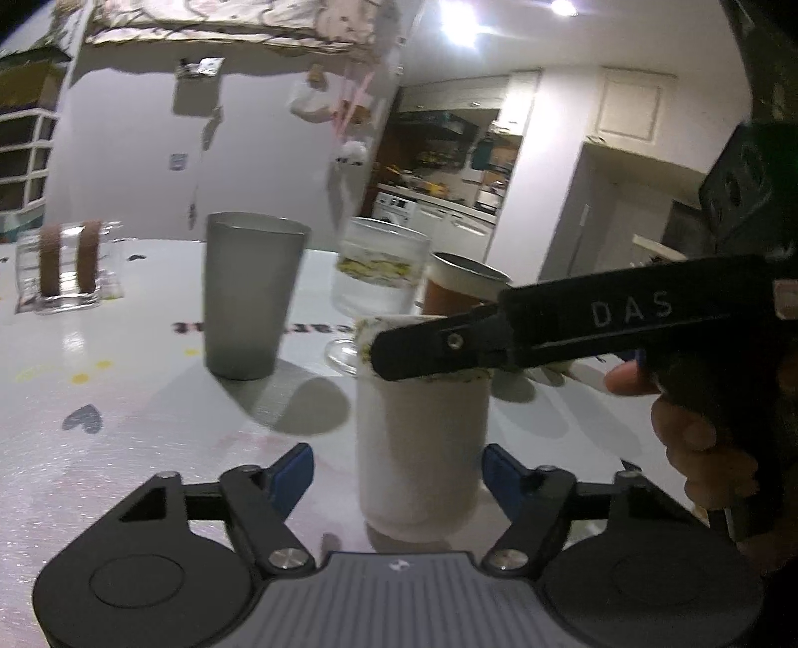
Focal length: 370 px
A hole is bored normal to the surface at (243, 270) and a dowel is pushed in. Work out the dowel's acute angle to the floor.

6 deg.

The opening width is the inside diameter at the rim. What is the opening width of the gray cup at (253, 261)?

2.5 in.

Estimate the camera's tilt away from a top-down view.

70 deg.

